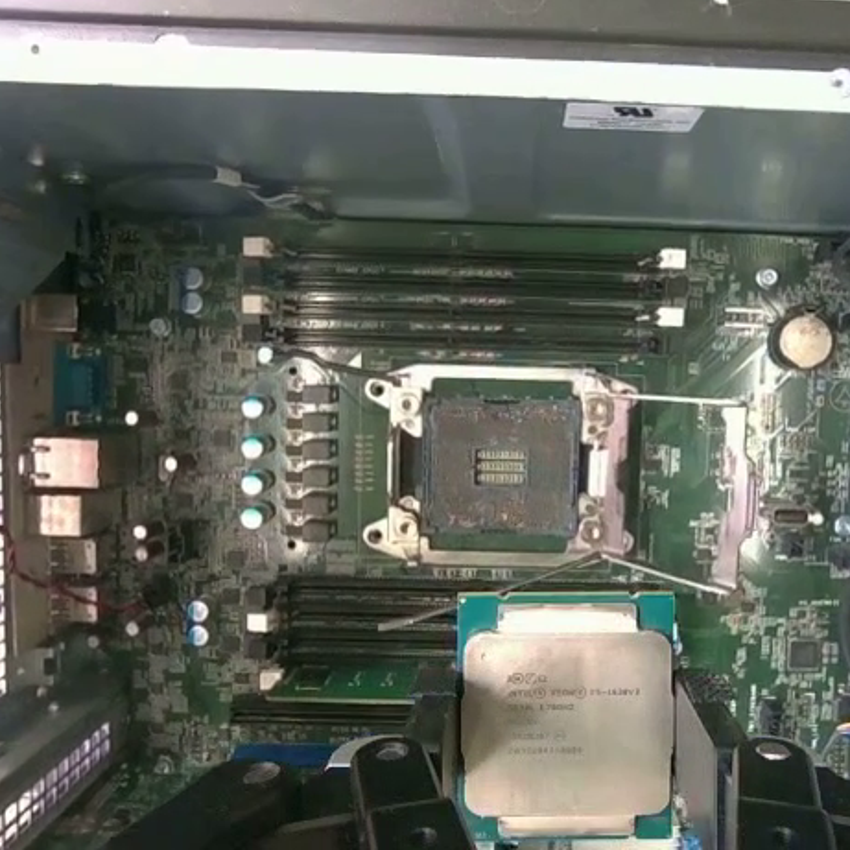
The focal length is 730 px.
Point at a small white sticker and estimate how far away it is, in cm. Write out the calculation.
Pixel: (629, 118)
Endpoints: (565, 115), (697, 120)
Span in the image = sqrt((697 - 565)^2 + (120 - 115)^2) = 132 px
True span: about 3.0 cm
Distance = focal length * true span / span in the image = 730 * 3.0 / 132 = 16.6 cm
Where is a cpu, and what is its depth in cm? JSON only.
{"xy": [568, 720], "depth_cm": 14.6}
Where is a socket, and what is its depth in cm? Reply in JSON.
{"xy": [498, 460], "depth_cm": 27.7}
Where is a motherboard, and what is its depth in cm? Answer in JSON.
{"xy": [176, 498], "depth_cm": 27.8}
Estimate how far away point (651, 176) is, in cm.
21.2
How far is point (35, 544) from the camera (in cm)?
25.4
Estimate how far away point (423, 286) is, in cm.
27.4
